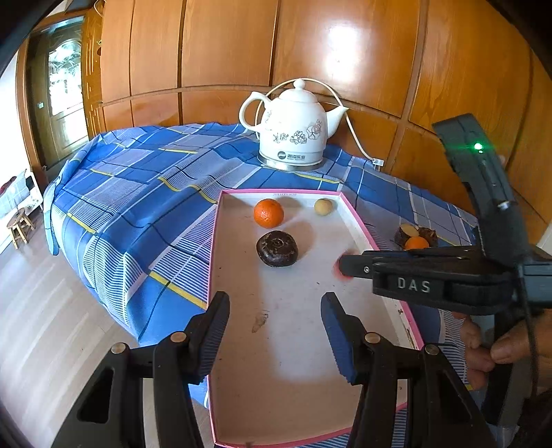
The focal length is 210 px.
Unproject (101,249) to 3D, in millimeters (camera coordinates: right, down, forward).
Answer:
(-239, 13, 222)

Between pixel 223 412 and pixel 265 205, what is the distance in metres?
0.231

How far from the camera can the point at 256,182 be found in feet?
1.245

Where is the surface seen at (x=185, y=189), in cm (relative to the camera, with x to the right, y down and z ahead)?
(-14.4, -8.3, 31.7)

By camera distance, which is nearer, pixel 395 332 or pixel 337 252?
pixel 395 332

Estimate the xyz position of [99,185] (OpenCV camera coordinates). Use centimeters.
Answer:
(-40.6, -12.8, 35.8)

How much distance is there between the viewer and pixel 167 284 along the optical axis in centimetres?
20.7

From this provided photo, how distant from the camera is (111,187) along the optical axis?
13.75 inches

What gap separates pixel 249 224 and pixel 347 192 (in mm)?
192

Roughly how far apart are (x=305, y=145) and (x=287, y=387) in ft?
1.315

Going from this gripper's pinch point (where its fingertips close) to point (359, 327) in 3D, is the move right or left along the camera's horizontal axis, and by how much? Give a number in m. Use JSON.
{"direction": "right", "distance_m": 0.039}

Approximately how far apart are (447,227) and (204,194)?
51.1 cm

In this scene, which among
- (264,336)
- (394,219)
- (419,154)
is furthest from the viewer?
(419,154)

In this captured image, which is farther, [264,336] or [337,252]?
[337,252]

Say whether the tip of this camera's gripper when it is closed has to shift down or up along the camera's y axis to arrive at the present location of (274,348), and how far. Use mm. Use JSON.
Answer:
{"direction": "down", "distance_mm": 61}

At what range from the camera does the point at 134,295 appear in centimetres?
19.3

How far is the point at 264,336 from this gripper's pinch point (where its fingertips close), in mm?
71

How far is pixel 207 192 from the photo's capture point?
337 mm

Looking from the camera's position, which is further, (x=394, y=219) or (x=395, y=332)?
(x=394, y=219)

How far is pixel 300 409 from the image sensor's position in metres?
0.131

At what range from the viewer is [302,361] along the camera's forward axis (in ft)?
0.536

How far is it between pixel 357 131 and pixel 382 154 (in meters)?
0.097

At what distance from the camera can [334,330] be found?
92mm

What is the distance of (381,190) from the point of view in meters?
0.411

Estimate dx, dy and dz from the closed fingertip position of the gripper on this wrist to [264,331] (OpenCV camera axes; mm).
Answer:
(-9, 48, 52)

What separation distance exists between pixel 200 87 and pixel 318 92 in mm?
415

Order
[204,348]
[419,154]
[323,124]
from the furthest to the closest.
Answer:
[419,154] > [323,124] > [204,348]
